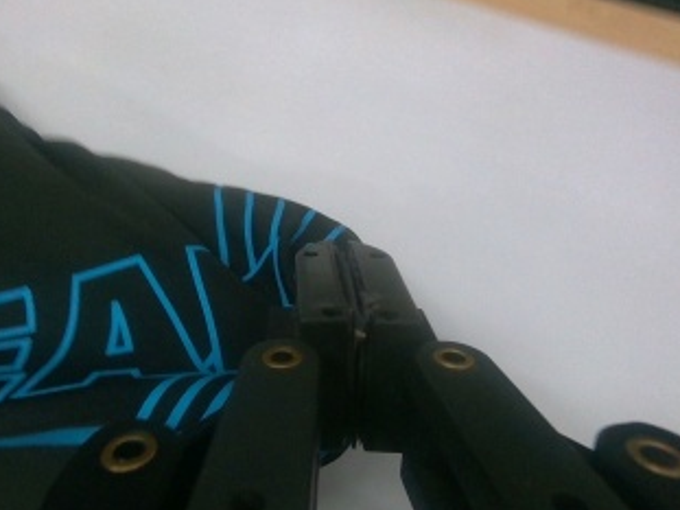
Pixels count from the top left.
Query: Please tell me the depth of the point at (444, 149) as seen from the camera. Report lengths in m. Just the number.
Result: 0.233
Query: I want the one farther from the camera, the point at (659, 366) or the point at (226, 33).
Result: point at (226, 33)
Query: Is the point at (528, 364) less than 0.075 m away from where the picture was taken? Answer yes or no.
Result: No.
